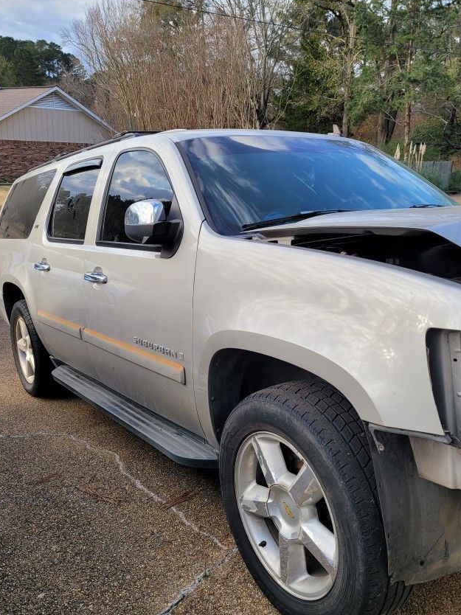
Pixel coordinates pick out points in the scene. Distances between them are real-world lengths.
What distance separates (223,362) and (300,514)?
718mm

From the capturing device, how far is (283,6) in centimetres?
2870

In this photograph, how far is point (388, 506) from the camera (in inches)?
72.1

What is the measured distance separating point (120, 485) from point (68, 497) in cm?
28

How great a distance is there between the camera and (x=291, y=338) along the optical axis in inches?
83.1

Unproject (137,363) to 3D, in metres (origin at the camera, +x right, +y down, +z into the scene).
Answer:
(-0.47, 0.29, 3.17)

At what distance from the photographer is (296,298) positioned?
2148mm

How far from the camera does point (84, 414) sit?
179 inches

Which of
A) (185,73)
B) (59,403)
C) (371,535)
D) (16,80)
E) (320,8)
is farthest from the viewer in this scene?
(16,80)

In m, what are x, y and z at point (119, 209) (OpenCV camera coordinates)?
(-0.61, -0.54, 3.46)

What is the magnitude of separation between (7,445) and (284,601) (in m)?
2.45

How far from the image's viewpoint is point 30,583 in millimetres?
2589

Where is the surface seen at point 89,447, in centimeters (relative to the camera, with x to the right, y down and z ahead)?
(-89, 89, 394)

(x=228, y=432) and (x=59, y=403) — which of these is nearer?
(x=228, y=432)

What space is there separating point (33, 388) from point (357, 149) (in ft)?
9.92

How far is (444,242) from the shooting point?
2.26 m

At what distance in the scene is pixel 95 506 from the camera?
10.5 ft

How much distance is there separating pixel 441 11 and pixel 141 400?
29.3 metres

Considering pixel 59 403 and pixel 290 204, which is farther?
pixel 59 403

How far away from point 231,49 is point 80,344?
19434mm

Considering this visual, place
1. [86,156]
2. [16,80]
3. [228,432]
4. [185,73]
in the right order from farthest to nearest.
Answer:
[16,80]
[185,73]
[86,156]
[228,432]

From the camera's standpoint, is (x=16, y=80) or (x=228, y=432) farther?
(x=16, y=80)

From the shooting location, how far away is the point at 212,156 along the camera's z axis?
10.3 feet
